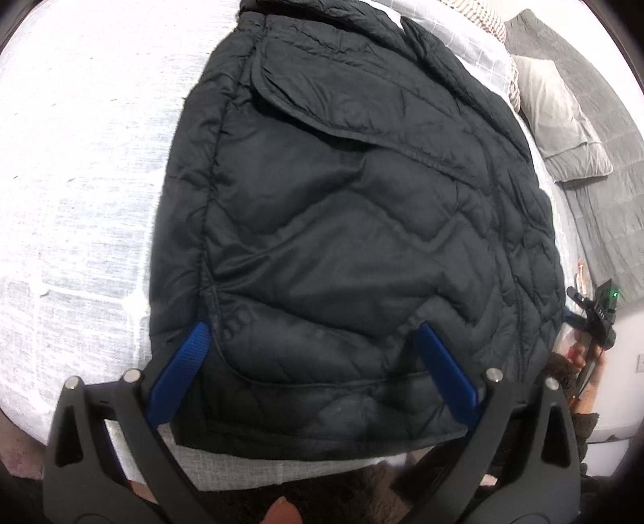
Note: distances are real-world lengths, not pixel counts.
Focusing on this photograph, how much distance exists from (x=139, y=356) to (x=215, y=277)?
66mm

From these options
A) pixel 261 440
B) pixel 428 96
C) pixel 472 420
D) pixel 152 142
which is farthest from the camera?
pixel 428 96

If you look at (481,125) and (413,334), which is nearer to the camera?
(413,334)

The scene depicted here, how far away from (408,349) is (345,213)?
0.09m

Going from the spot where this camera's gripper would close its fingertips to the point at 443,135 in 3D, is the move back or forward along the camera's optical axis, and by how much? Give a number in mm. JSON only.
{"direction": "forward", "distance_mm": 60}

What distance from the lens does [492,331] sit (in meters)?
0.15

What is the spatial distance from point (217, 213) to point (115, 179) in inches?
3.23

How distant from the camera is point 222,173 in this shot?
12.4 centimetres

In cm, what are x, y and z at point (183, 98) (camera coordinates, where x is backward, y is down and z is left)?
(-14.2, -12.2, 9.8)

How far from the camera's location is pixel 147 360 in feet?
0.34

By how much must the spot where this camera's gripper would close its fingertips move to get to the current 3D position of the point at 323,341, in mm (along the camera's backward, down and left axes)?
(11, 7, -6)

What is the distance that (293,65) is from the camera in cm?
14.2

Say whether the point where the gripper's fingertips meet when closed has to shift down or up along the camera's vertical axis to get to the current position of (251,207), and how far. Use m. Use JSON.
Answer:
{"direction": "up", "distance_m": 0.061}

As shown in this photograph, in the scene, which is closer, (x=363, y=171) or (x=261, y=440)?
(x=261, y=440)

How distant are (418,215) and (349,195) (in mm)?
51

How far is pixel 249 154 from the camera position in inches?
5.04

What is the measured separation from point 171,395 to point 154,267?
0.07 m

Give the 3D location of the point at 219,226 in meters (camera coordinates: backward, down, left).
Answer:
(-0.120, -0.016, 0.047)

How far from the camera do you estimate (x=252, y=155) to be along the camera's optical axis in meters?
0.13

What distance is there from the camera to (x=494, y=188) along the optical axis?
21.6cm

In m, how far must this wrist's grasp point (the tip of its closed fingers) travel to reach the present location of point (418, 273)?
0.07

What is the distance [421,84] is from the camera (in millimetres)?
224

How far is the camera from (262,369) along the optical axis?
110mm

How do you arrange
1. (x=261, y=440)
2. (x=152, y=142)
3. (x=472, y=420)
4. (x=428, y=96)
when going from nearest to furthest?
(x=472, y=420), (x=261, y=440), (x=152, y=142), (x=428, y=96)

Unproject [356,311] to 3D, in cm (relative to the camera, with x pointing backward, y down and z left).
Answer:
(-12.5, 2.8, -2.3)

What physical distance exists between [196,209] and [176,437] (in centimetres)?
12.0

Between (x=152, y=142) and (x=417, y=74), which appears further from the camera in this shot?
(x=417, y=74)
